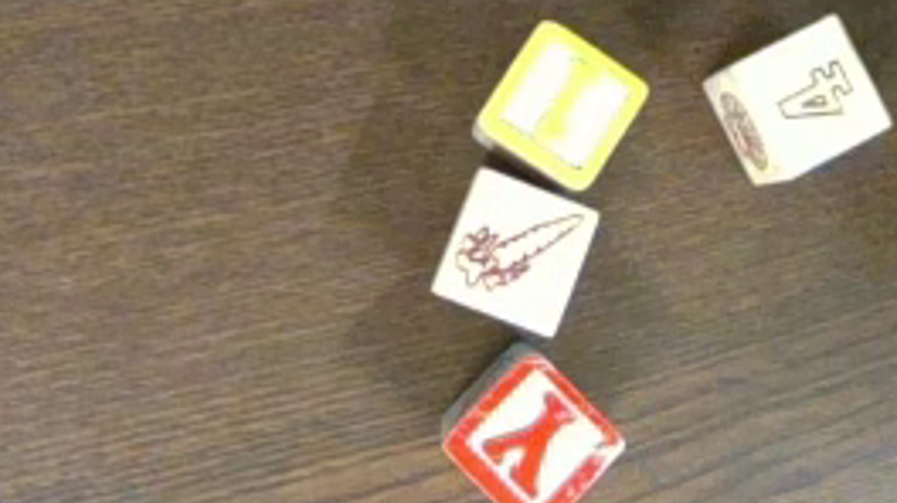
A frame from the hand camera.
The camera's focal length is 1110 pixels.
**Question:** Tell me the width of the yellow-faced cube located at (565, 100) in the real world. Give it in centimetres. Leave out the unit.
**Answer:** 2.9

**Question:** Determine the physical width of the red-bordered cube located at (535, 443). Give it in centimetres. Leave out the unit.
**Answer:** 3.4

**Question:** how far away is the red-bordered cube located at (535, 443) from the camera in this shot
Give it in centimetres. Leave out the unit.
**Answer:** 24.5

